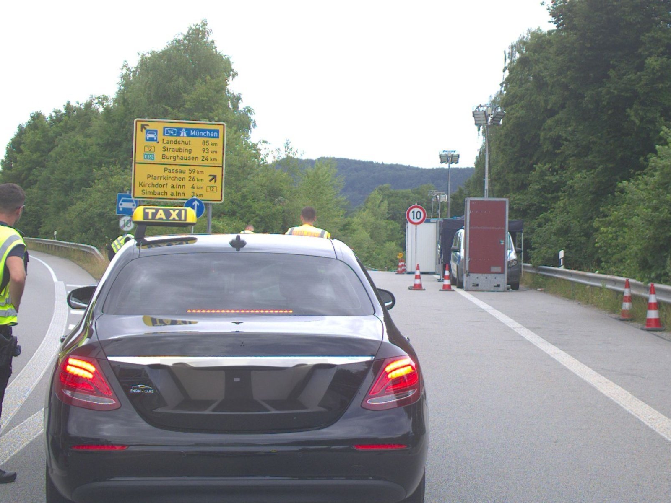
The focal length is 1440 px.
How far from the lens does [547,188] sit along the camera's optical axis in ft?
189

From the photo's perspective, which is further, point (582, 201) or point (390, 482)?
point (582, 201)

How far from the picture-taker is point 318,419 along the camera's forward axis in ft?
20.2

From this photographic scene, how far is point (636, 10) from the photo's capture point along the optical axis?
41.1 meters

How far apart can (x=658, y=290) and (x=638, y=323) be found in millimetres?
715

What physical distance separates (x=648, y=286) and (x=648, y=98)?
680 inches

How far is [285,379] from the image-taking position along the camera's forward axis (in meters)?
6.22

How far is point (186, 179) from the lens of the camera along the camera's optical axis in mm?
52017

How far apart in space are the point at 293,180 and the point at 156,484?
57.9 metres

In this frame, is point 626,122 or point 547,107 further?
point 547,107

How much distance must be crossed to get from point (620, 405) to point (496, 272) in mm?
28842

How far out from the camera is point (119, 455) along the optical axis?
19.9ft

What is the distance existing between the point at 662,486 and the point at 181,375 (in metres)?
3.79

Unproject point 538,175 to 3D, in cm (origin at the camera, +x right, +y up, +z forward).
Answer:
(853, 319, 6023)

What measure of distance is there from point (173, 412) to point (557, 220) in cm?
5159

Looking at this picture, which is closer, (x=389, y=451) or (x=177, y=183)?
(x=389, y=451)

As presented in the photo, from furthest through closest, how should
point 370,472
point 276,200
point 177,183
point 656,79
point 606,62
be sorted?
1. point 276,200
2. point 177,183
3. point 606,62
4. point 656,79
5. point 370,472

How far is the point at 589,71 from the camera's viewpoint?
1687 inches

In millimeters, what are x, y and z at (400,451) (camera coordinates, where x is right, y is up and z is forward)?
(278, -853, 6161)

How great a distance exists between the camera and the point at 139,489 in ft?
20.0

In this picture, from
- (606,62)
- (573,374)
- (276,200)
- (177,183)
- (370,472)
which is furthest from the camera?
(276,200)

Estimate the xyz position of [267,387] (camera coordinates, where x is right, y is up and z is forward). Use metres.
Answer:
(-0.30, -0.59, 6.29)

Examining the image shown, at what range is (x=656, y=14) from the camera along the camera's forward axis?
4245 cm
